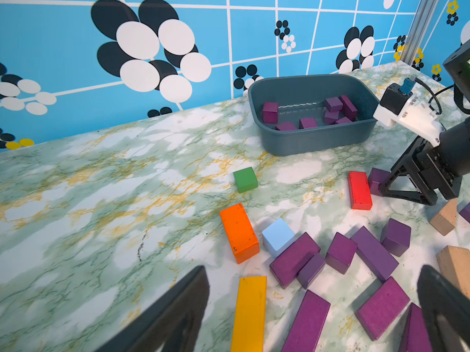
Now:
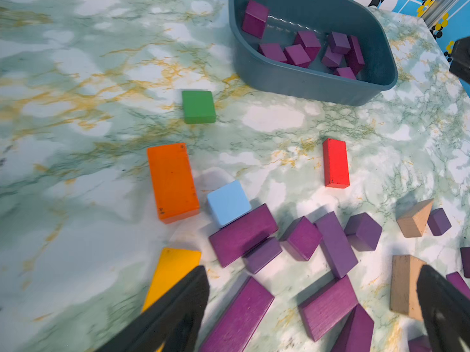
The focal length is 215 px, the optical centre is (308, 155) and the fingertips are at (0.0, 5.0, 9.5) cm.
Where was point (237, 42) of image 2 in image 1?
[261, 129]
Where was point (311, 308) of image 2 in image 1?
[365, 309]
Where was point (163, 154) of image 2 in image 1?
[229, 212]
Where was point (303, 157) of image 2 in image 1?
[328, 193]
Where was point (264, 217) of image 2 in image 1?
[307, 242]
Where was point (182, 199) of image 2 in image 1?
[246, 238]
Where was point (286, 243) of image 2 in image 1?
[329, 258]
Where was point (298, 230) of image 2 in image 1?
[334, 244]
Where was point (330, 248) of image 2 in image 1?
[369, 256]
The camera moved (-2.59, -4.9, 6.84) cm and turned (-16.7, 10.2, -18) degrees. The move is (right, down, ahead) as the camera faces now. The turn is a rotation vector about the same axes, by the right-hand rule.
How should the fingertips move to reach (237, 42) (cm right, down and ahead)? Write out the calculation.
Same point in image 1: (261, 129)
Lens distortion: small
Without the rotation = (261, 129) rotated by (16.7, -10.2, 18) degrees = (235, 36)
Shift in y = 36 - 42 = -6 px, too small to triangulate
Estimated depth ~ 22.4 cm
Right of the camera ~ -7.4 cm
Down from the camera ~ -11.1 cm
Offset = (right, down, depth) - fingertips = (-7.4, -11.1, 22.4) - (0.0, 5.0, 9.5) = (-7.4, -16.1, 12.9) cm
Would closing now pinch that exact spot? no
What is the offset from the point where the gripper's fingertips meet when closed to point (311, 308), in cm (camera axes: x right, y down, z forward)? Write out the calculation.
Same point in image 1: (365, 309)
Lens distortion: small
Without the rotation = (365, 309) rotated by (16.7, -10.2, 18) degrees = (287, 231)
Shift in y = 231 - 308 = -77 px
Pixels from centre = 231 - 155 = 76 px
Depth = (focal length * move down - pixels from centre * move ahead) / shift = (215 * (-4.9) - 76 * 6.84) / (-77) = (-1053.5 - 519.84) / (-77) = -1573.34 / (-77) = 20.4 cm
Right of the camera ~ 0.2 cm
Down from the camera ~ 13.7 cm
Offset = (right, down, depth) - fingertips = (0.2, 13.7, 20.4) - (0.0, 5.0, 9.5) = (0.2, 8.7, 10.9) cm
Would closing now pinch that exact spot? no
